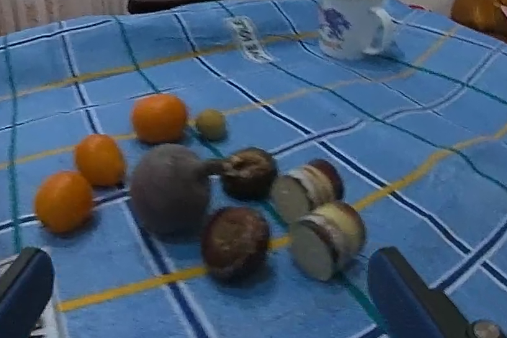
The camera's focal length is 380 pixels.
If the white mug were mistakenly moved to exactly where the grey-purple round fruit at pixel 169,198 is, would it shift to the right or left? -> left
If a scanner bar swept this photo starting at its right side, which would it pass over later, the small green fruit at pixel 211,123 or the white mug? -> the small green fruit
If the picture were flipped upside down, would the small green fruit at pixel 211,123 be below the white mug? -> no
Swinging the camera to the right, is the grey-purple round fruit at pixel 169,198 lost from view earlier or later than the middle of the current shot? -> earlier
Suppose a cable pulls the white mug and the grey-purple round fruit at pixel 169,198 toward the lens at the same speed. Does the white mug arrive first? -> no
